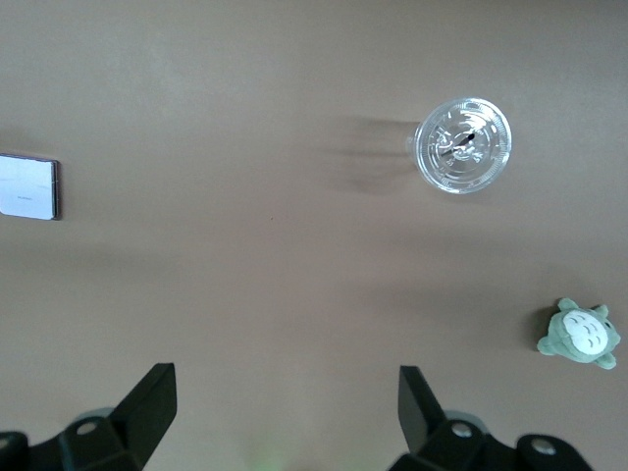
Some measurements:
How far away does the green plush near x=581, y=333 sit from the point where this was shot?
0.530 m

Give the depth of the spot at pixel x=331, y=106 relative to the camera.
0.517 m

Tell me how much more distant the spot at pixel x=553, y=354 is than the phone near x=27, y=186.
0.079 m

